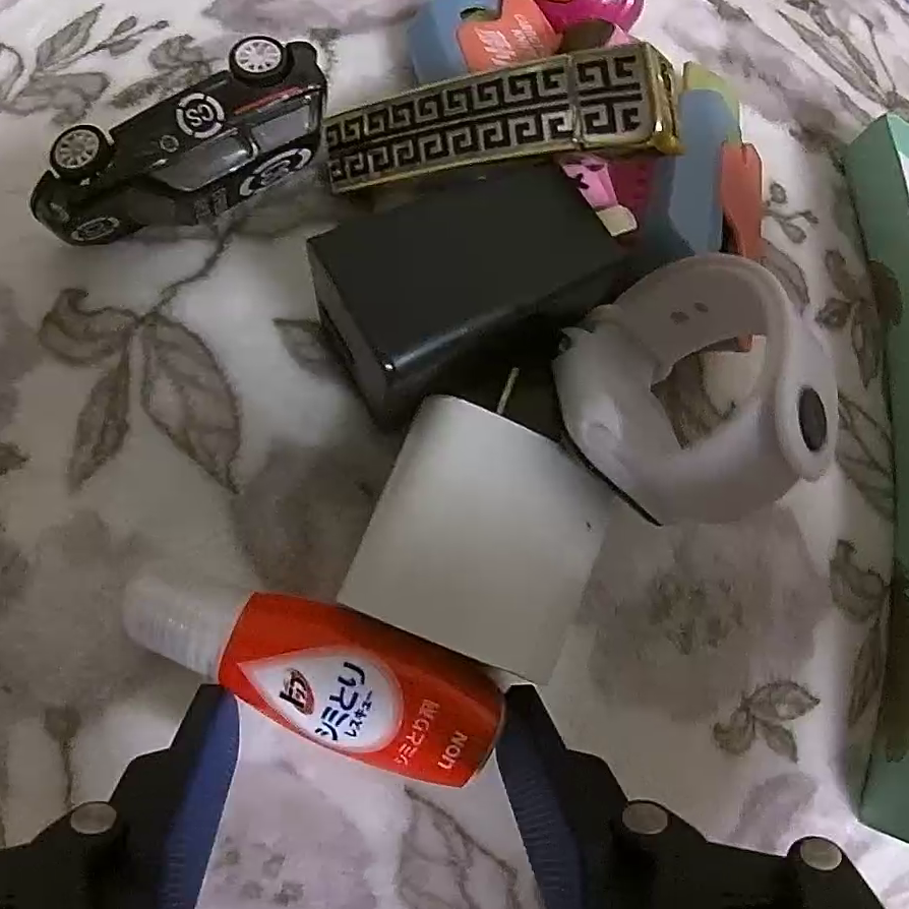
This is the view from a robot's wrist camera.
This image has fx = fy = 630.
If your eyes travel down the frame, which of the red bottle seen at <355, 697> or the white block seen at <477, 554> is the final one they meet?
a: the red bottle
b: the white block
a: the red bottle

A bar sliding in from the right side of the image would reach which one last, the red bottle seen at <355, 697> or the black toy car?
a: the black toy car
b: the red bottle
a: the black toy car

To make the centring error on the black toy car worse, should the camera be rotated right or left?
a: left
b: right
b: right

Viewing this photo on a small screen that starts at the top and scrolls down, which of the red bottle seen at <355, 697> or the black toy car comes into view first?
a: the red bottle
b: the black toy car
b: the black toy car

